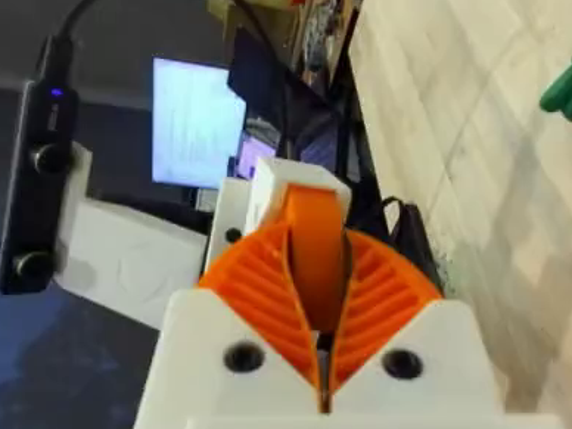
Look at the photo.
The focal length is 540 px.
Determine the additional camera distance of the surface at x=186, y=31 over the surface at x=64, y=143. 238 centimetres
Between the surface at x=155, y=157 and the surface at x=544, y=176, what's the distance? 175 centimetres
Which is nearest the camera out of the surface at x=155, y=157 and the surface at x=544, y=176? the surface at x=544, y=176
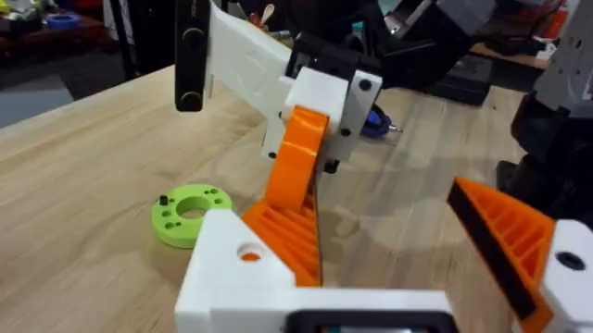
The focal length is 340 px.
Determine the additional camera distance of the surface at x=436, y=167 over the surface at x=497, y=290. 17 centimetres
Between the surface at x=149, y=163 and the surface at x=495, y=232, what's the distance? 43 centimetres
Which is nearest the camera out of the surface at x=149, y=163 and the surface at x=131, y=229? the surface at x=131, y=229
